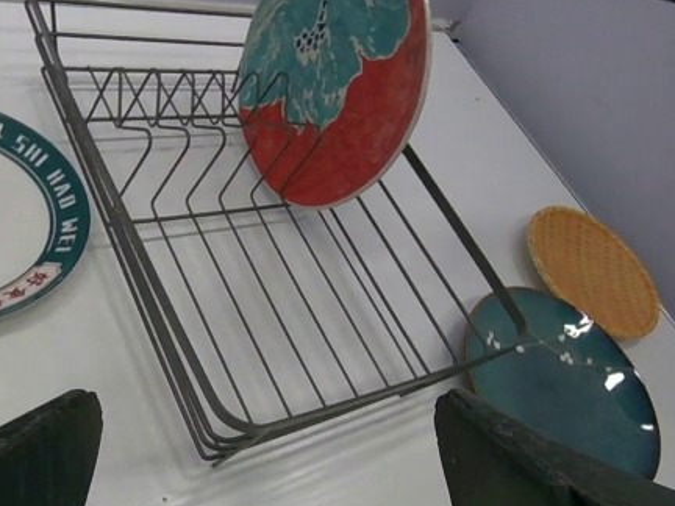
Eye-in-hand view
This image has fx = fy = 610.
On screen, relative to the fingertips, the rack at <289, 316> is higher.
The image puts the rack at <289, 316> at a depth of 19 inches.
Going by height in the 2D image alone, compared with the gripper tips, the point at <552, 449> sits lower.
